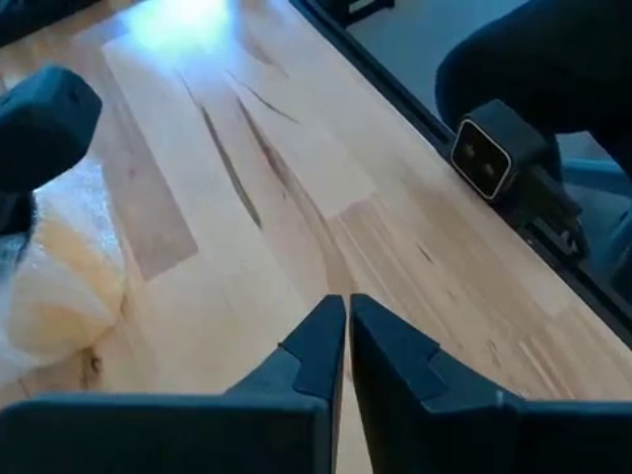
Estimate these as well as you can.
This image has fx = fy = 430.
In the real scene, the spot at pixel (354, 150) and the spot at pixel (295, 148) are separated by 4.6 cm, point to point.
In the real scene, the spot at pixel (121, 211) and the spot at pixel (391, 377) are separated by 30.5 cm, point to point.
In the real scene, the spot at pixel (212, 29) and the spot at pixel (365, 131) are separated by 20.5 cm, point to point.
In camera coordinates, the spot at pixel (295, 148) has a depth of 33.0 cm.
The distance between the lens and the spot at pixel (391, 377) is 7.0 cm.
